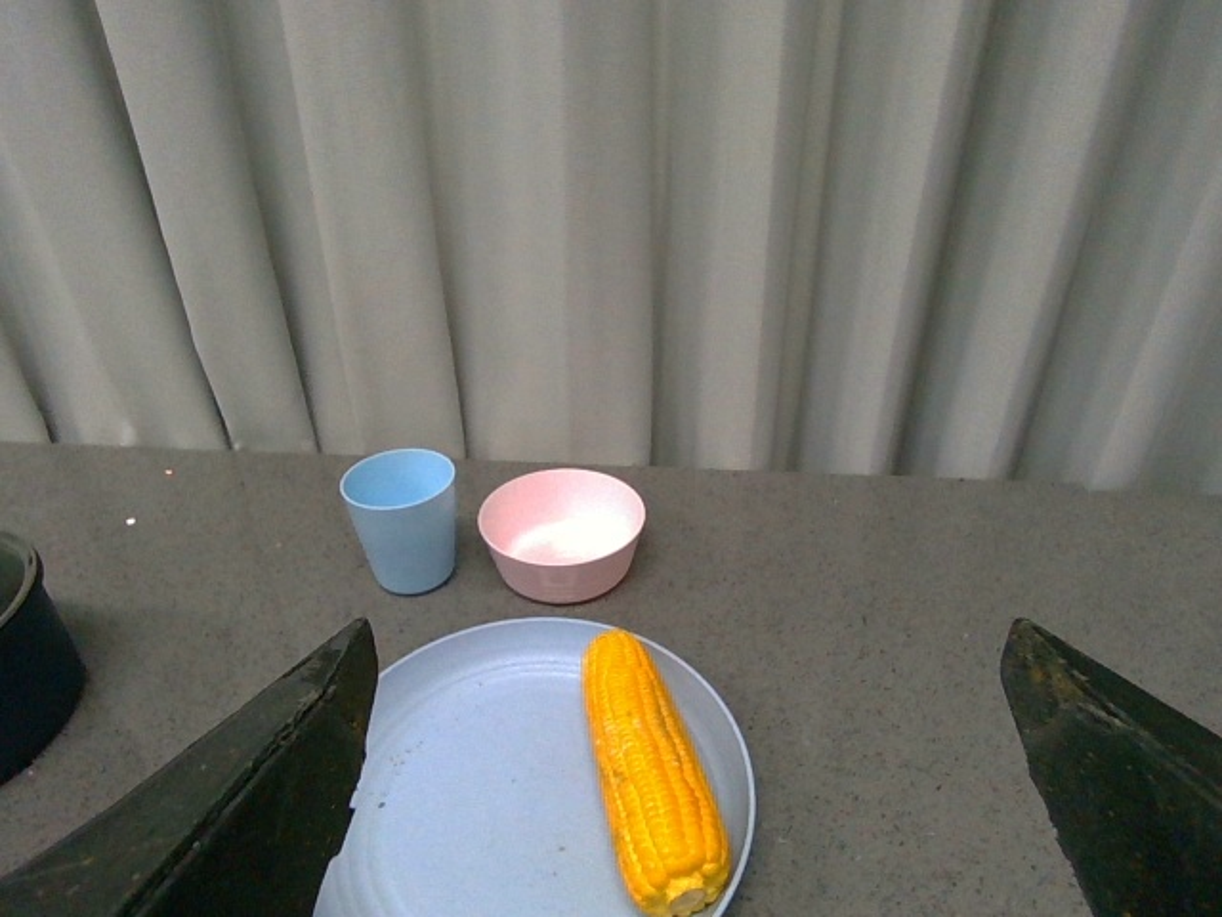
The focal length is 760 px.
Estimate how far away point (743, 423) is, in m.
0.67
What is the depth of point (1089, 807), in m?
0.08
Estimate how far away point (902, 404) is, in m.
0.67
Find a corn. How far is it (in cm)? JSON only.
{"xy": [669, 830], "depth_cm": 33.0}
